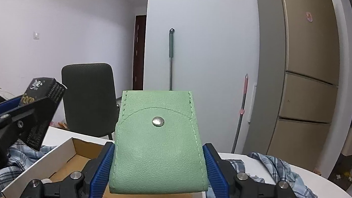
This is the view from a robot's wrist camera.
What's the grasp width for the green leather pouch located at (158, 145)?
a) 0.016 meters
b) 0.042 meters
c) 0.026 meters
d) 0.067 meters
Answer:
d
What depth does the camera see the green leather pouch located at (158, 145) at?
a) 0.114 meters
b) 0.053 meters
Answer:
a
